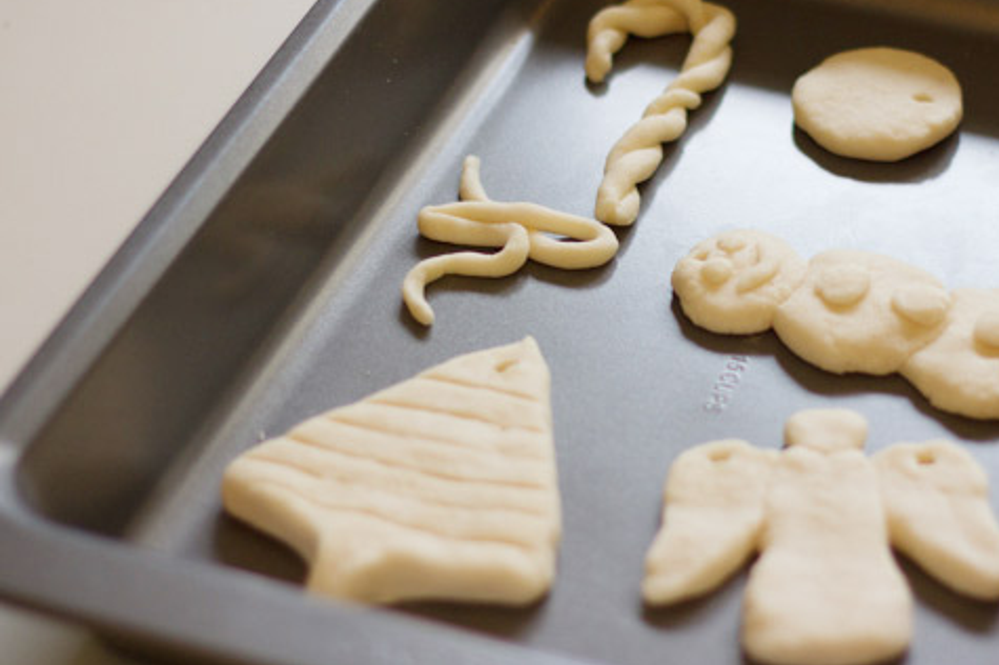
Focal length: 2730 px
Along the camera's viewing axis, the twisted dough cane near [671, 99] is 78.4 centimeters out.
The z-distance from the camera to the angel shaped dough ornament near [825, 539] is 65.0 centimeters.
